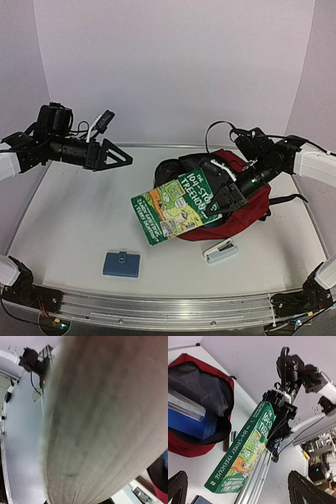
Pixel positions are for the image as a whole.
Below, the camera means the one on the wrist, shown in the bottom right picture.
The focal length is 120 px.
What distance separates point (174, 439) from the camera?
0.827 ft

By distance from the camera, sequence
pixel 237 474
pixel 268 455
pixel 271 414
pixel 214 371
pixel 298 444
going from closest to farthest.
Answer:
1. pixel 237 474
2. pixel 271 414
3. pixel 214 371
4. pixel 268 455
5. pixel 298 444

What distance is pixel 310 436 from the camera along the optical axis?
82.2 centimetres

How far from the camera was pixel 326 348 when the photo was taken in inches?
19.62

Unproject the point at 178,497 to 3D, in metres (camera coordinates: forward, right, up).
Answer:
(0.070, -0.058, -0.064)

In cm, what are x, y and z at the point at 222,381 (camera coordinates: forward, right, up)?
(43.5, -11.1, 15.2)

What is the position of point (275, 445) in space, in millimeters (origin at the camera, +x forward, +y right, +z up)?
(704, 142, -155)

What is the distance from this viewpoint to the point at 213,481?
167 millimetres

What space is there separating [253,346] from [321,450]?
288.8 cm

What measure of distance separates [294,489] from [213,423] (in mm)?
395

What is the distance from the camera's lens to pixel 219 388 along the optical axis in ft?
1.348

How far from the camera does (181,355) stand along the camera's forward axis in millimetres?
360

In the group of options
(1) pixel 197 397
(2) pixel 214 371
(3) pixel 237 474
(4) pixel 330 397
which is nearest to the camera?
(3) pixel 237 474

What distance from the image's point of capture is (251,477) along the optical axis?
471mm

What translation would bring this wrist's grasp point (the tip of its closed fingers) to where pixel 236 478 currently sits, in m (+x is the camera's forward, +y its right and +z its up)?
(0.117, -0.018, -0.062)

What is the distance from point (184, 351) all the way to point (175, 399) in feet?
1.346

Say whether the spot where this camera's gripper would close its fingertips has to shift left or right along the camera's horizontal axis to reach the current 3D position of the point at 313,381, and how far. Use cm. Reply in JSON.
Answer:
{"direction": "right", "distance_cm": 19.2}

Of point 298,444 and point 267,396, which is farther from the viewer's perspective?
point 298,444

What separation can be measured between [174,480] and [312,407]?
2.599ft

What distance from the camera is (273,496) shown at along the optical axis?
20.01 inches

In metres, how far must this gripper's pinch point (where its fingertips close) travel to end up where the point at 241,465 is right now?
0.118

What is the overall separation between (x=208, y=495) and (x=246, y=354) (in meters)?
0.749

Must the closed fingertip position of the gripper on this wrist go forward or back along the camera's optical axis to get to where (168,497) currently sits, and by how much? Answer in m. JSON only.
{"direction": "back", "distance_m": 0.041}

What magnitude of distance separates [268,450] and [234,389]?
1.323 feet

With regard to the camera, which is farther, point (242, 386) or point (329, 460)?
point (329, 460)

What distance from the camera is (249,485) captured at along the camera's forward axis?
1.450 feet

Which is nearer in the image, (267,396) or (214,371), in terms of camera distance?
(267,396)
